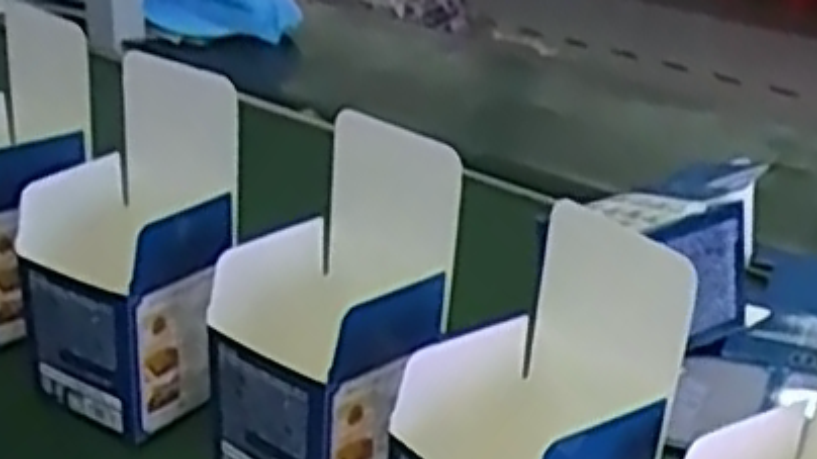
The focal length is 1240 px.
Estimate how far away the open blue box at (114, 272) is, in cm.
68.3
